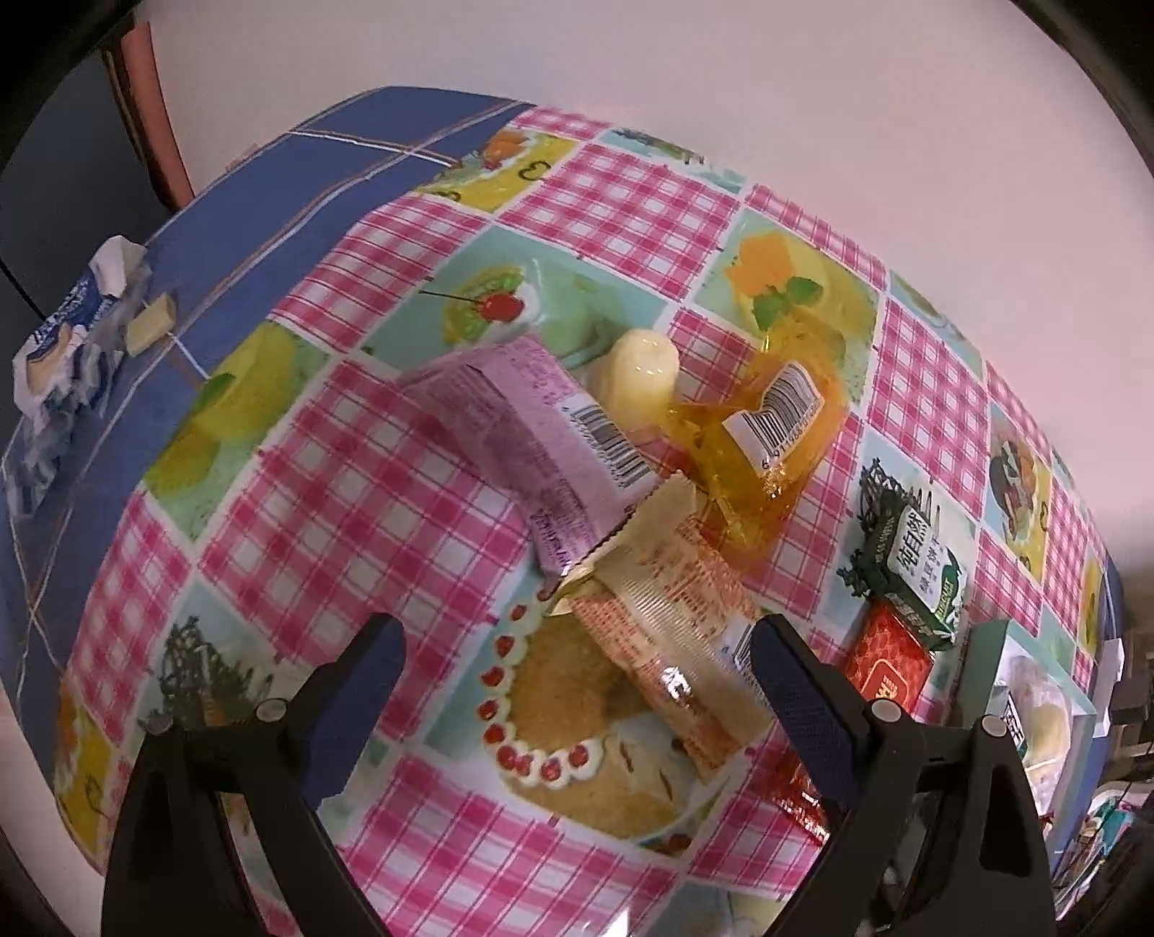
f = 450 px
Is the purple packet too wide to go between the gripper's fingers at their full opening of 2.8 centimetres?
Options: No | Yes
Yes
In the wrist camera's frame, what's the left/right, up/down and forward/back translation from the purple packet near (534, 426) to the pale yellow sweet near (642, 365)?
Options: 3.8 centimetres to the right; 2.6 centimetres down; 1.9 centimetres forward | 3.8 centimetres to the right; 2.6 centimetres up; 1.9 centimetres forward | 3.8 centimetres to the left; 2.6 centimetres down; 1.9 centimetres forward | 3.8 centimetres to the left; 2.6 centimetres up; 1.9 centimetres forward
3.8 centimetres to the right; 2.6 centimetres up; 1.9 centimetres forward
